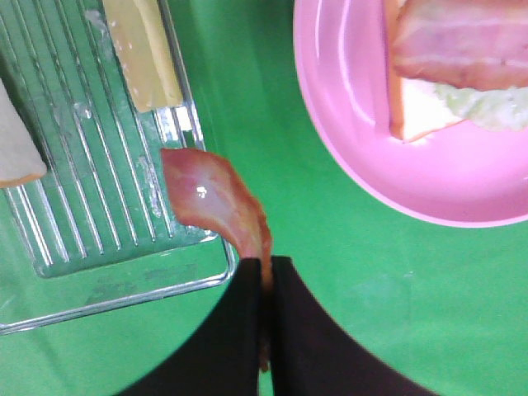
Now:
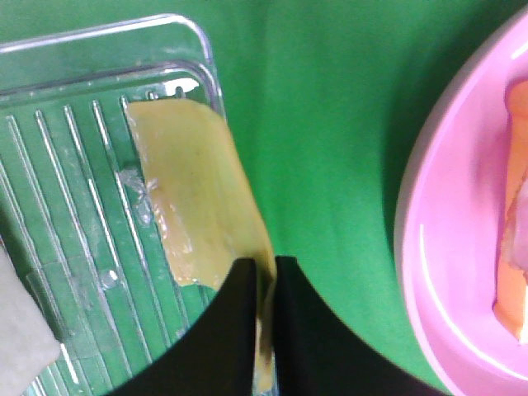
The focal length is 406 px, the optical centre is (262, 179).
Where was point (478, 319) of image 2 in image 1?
[380, 136]
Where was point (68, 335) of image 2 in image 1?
[53, 164]
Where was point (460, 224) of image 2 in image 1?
[356, 54]
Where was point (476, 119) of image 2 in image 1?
out of view
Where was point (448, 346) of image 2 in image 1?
[351, 150]
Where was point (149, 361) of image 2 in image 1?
[118, 185]
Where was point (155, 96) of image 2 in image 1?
out of view
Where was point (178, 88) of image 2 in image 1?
out of view
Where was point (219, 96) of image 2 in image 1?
out of view
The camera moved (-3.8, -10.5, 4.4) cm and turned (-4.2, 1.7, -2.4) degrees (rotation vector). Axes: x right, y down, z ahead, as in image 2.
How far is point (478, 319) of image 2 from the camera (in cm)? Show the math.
Same point in image 1: (380, 136)
Lens distortion: small
Corrected for the turn = (380, 136) rotated by (4.2, -1.7, 2.4) degrees = (370, 111)
Disparity in y = 111 - 319 = -208 px
Pixels from centre = 111 - 179 = -68 px
Depth = (focal length * move down - pixels from centre * move ahead) / disparity = (406 * (-10.5) - (-68) * 4.4) / (-208) = (-4263 - (-299.2)) / (-208) = -3963.8 / (-208) = 19.1 cm
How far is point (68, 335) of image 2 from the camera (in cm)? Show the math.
Same point in image 1: (53, 164)
Lens distortion: small
Corrected for the turn = (53, 164) rotated by (4.2, -1.7, 2.4) degrees = (38, 124)
Disparity in y = 124 - 335 = -211 px
Pixels from centre = 124 - 179 = -55 px
Depth = (focal length * move down - pixels from centre * move ahead) / disparity = (406 * (-10.5) - (-55) * 4.4) / (-211) = (-4263 - (-242)) / (-211) = -4021 / (-211) = 19.1 cm
